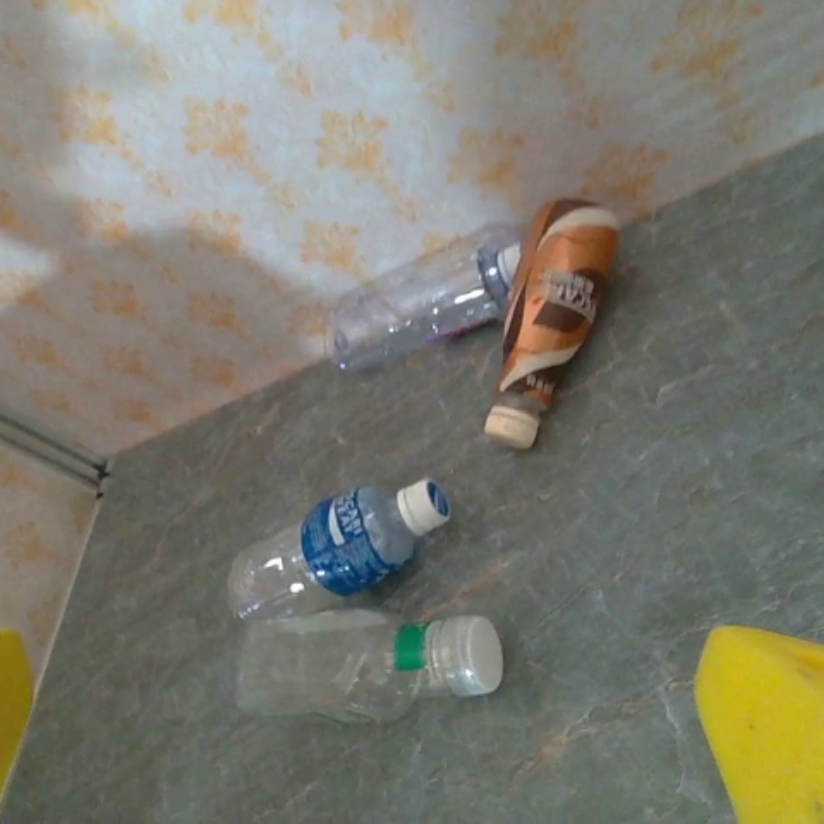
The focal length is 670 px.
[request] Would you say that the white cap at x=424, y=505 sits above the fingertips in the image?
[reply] Yes.
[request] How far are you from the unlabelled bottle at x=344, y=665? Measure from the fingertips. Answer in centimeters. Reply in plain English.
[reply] Straight-line range from the fingertips to the unlabelled bottle at x=344, y=665: 31.5 centimeters.
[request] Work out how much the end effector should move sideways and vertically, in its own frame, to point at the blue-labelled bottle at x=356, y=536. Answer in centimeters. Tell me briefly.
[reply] Go 0.3 centimeters left and 18.5 centimeters down.
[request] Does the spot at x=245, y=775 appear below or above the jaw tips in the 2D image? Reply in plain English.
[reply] In the 2D image, the spot at x=245, y=775 is below the jaw tips.
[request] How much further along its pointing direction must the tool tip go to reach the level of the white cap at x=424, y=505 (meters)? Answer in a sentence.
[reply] The approach depth from the fingertips to the white cap at x=424, y=505 is about 0.277 meters.
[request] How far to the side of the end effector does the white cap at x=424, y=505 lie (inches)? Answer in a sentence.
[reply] The sideways correction needed to align the end effector with the white cap at x=424, y=505 is 1.5 inches right.
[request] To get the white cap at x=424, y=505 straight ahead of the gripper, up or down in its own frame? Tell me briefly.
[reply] Move down.
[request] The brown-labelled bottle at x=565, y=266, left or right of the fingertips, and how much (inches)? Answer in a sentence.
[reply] The side offset from the fingertips to the brown-labelled bottle at x=565, y=266 works out to 5.1 inches right.
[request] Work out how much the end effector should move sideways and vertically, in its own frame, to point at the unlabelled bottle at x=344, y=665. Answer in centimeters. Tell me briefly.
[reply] The gripper should go 1.0 centimeters left and 23.1 centimeters down.
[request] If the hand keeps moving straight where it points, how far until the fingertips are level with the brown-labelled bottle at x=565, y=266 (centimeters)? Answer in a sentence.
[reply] Looking down the gripper's axis, the fingertips are behind the brown-labelled bottle at x=565, y=266 by 35.2 centimeters.
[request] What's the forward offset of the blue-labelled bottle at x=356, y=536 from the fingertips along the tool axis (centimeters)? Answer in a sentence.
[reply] To be level with the blue-labelled bottle at x=356, y=536, the gripper must still advance 27.4 centimeters.
